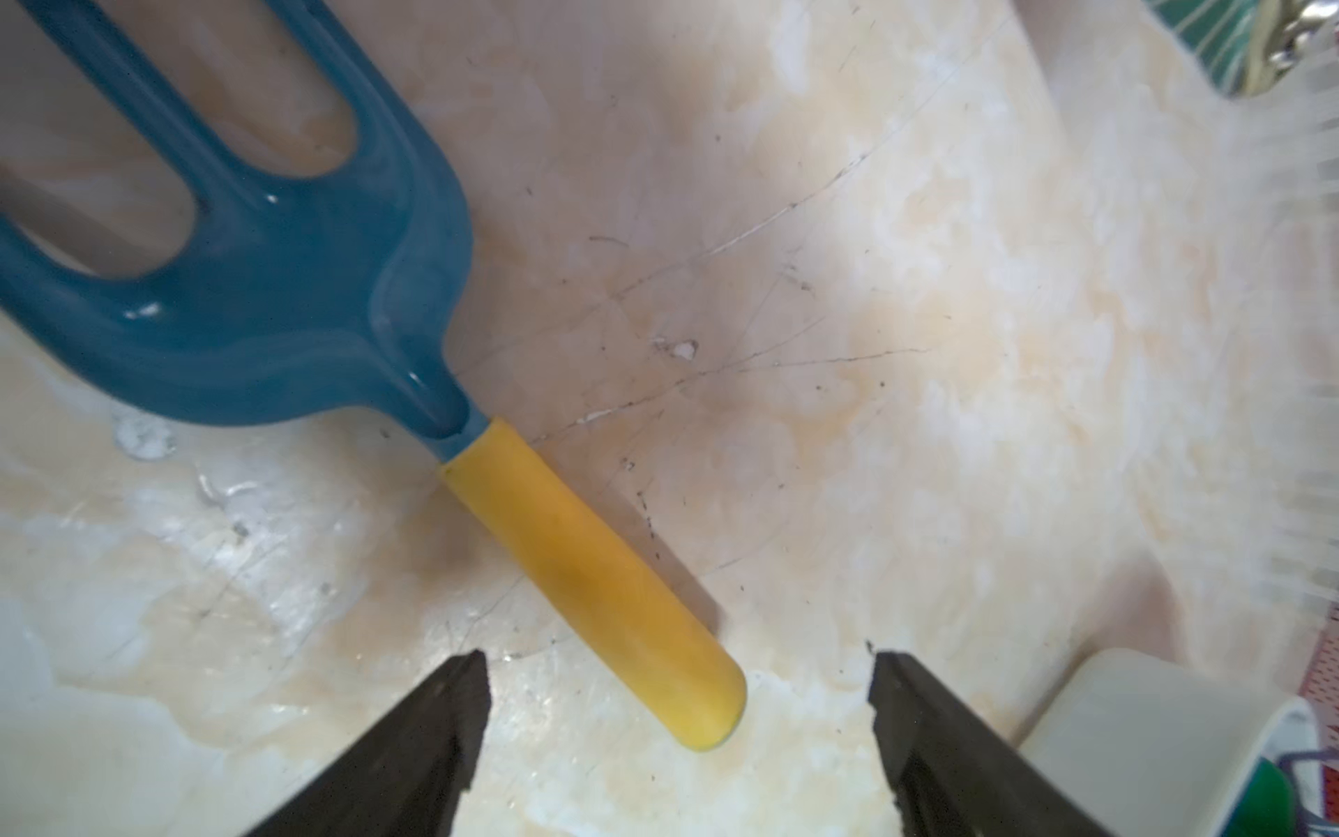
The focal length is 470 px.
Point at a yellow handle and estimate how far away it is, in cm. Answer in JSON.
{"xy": [616, 602], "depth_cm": 11.4}
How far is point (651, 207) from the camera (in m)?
0.129
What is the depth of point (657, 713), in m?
0.124
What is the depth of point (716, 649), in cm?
12.9
